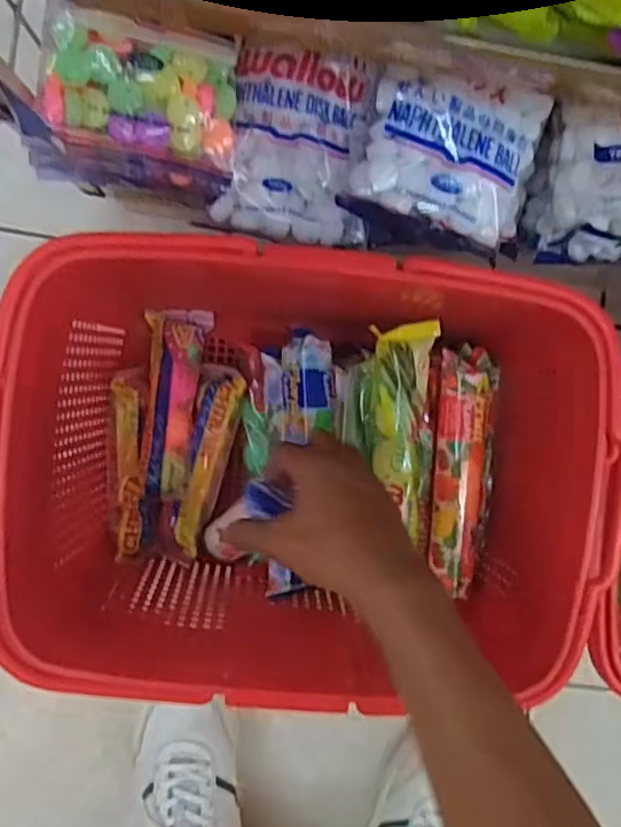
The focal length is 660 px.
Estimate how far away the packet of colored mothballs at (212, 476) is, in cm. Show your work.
Endpoints: (236, 372), (183, 554)
Real size: about 17.1 cm
Size in pixels = sqrt((236 - 183)^2 + (554 - 372)^2) = 190 px
Depth = focal length * real size / size in pixels = 660 * 17.1 / 190 = 59.4 cm
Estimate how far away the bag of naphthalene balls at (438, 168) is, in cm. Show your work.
Endpoints: (370, 128), (530, 175)
Real size: about 10.9 cm
Size in pixels = sqrt((530 - 370)^2 + (175 - 128)^2) = 167 px
Depth = focal length * real size / size in pixels = 660 * 10.9 / 167 = 43.1 cm
